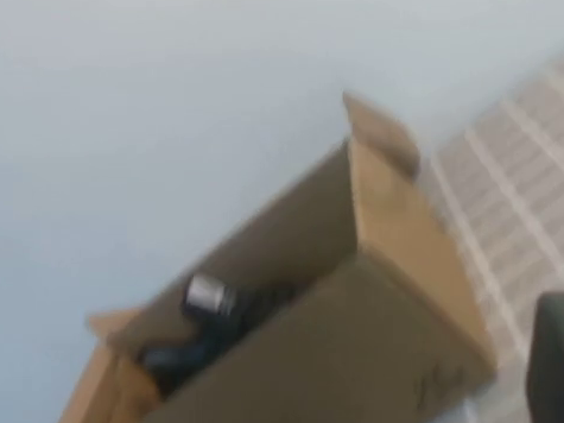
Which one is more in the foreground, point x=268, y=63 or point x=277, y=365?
point x=277, y=365
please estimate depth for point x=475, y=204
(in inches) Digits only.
24.4
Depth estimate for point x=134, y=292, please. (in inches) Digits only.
34.0
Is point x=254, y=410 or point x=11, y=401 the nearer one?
point x=254, y=410
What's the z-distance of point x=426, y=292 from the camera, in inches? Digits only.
16.2
